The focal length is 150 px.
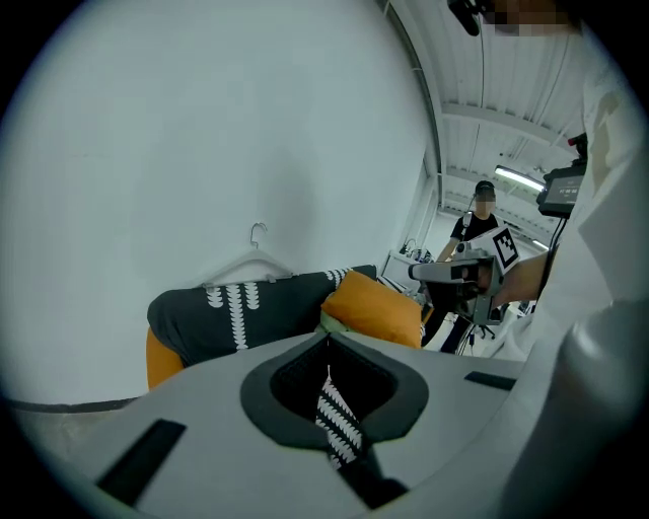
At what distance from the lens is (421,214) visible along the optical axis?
2.456 meters

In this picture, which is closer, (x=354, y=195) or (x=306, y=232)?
(x=306, y=232)

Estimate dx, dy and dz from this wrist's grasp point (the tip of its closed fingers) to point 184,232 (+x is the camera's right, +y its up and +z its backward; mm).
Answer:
(-368, 120, -198)

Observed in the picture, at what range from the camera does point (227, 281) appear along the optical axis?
1.474 ft

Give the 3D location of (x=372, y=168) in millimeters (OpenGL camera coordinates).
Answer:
(275, 521, -790)

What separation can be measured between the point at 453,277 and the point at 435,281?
0.100 ft

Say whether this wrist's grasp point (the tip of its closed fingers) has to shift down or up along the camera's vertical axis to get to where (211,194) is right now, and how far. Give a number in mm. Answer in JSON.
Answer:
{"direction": "up", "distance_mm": 221}

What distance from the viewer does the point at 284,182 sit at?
469 millimetres

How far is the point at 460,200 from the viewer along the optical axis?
11.159 ft

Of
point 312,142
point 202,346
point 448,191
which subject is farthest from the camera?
point 448,191

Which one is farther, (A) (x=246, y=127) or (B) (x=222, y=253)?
(B) (x=222, y=253)

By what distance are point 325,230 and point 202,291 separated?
0.552 m

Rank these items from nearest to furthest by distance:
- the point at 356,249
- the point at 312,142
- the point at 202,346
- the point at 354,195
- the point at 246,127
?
the point at 246,127 → the point at 202,346 → the point at 312,142 → the point at 354,195 → the point at 356,249

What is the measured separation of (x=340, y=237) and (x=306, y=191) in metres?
0.354

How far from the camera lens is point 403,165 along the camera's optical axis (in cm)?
106.0

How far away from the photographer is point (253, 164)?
0.370 metres

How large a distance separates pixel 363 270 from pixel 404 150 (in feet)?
3.311

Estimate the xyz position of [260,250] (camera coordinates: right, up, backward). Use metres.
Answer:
(-0.224, 0.027, -0.504)

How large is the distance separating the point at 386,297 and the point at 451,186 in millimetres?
4659

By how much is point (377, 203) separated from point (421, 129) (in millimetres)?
1032

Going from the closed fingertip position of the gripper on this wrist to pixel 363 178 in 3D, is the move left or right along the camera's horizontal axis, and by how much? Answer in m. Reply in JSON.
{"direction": "right", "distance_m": 0.203}

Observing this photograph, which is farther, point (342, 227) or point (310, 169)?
point (342, 227)

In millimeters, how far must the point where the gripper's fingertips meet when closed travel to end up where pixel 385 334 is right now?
647

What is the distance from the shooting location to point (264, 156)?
15.03 inches

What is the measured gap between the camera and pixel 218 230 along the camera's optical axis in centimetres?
37.9

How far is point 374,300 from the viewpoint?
2.396 ft

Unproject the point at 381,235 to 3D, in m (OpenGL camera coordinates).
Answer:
(0.493, 0.200, -1.276)
